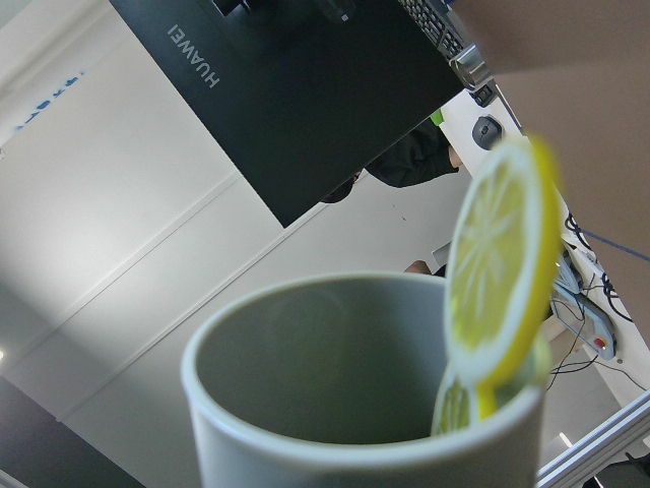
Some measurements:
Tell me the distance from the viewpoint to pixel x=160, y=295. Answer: Maybe 2.69 meters.
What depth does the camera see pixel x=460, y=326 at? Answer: 0.13 meters, roughly.
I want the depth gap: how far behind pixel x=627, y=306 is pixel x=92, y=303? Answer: It's 1.89 meters deeper.
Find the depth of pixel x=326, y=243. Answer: 2.69 meters, roughly.
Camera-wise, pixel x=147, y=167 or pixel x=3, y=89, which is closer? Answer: Pixel x=3, y=89 sits closer.
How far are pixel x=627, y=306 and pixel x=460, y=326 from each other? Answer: That's roughly 0.80 meters.
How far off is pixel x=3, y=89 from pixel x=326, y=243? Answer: The distance is about 1.70 meters.
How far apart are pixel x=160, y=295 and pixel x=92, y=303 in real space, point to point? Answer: ~0.38 meters
